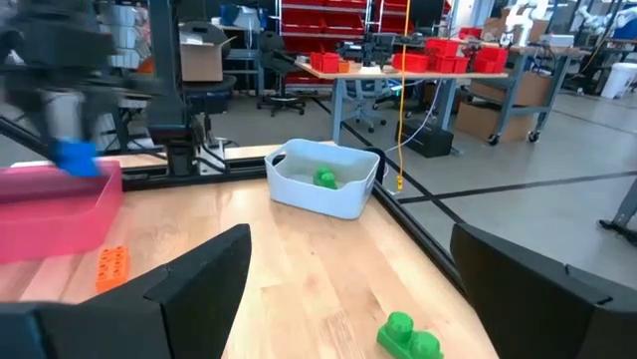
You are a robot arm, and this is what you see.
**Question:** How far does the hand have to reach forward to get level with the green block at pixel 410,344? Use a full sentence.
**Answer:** In the gripper's forward direction, the gap from the tips to the green block at pixel 410,344 measures 6.0in.

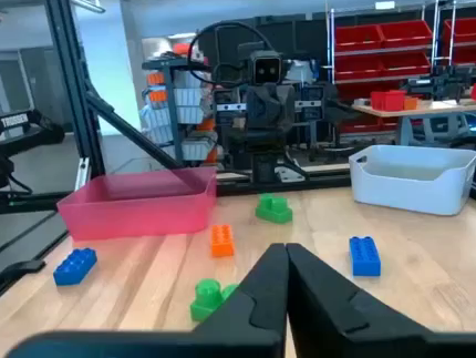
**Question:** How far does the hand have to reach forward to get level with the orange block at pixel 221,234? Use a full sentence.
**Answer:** In the gripper's forward direction, the gap from the tips to the orange block at pixel 221,234 measures 14.9in.

